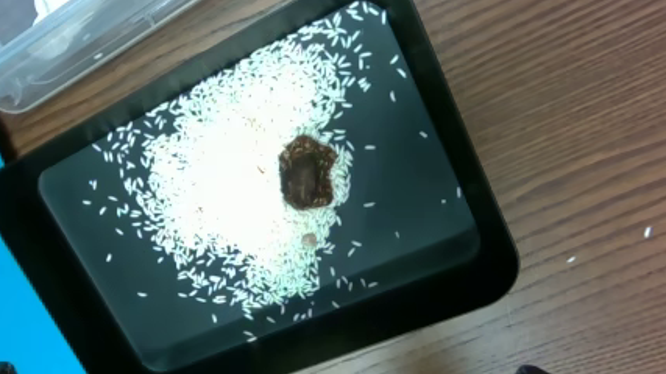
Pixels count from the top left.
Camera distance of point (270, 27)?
0.292 metres
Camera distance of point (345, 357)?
0.344 metres
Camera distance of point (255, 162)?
0.311 metres
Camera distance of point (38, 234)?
0.316 metres
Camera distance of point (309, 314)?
0.336 metres
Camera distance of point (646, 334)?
0.332 metres
